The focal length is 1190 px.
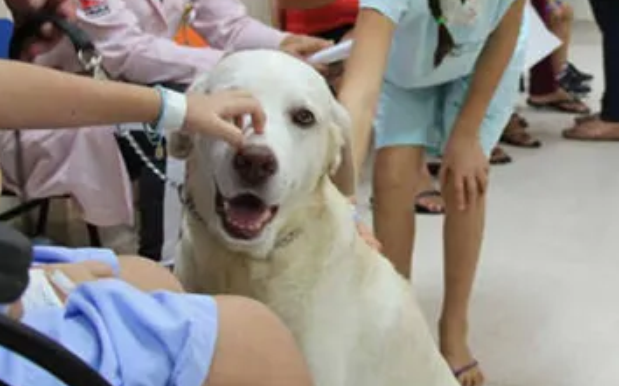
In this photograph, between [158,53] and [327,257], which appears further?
[158,53]

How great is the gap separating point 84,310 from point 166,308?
7 centimetres

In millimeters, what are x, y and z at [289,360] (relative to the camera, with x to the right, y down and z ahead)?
(-19, 164, 1183)

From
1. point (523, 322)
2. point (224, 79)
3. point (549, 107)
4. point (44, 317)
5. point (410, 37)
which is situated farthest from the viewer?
point (549, 107)

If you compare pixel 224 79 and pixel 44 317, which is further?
pixel 224 79

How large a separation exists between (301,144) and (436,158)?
965 mm

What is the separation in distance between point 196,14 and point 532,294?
105 centimetres

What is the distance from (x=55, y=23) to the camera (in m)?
2.12

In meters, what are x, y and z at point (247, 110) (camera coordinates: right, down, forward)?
(-0.08, -0.10, 1.46)

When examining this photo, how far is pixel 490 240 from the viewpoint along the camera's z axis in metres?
3.27

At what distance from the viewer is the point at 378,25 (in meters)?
2.09

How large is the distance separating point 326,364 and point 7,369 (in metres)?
0.67

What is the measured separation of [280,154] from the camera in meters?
1.53

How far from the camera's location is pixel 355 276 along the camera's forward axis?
1683mm

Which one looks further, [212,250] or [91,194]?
[91,194]

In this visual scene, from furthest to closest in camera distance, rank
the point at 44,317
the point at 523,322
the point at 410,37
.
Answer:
1. the point at 523,322
2. the point at 410,37
3. the point at 44,317

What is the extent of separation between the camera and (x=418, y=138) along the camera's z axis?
238cm

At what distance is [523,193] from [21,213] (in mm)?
1621

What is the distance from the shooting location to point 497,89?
2348mm

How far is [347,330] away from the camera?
165 centimetres

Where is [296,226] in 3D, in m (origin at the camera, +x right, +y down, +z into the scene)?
(-0.02, 0.04, 1.64)

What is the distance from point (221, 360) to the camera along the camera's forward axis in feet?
3.70

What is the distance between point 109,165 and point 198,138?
85 cm
